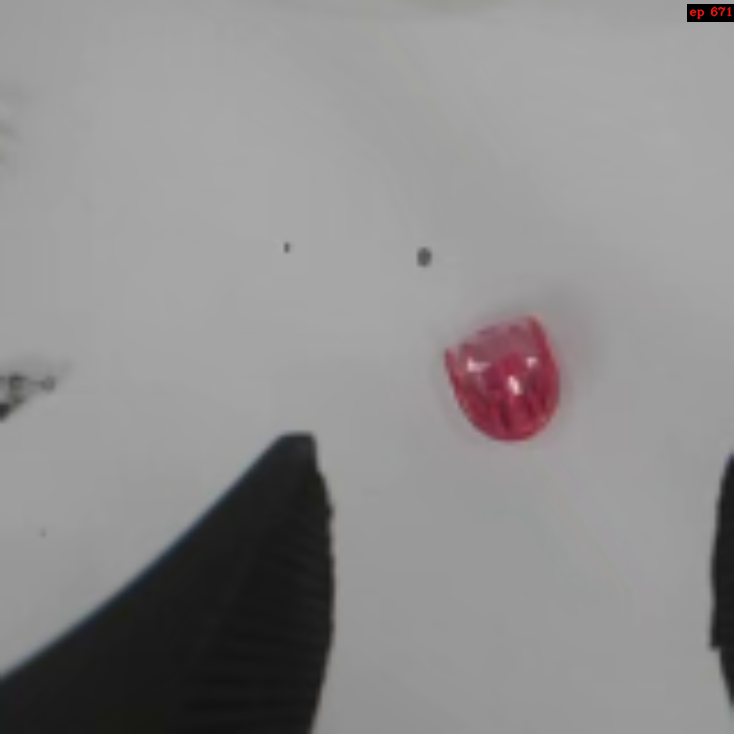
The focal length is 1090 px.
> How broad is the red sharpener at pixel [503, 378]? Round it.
Maybe 0.04 m.
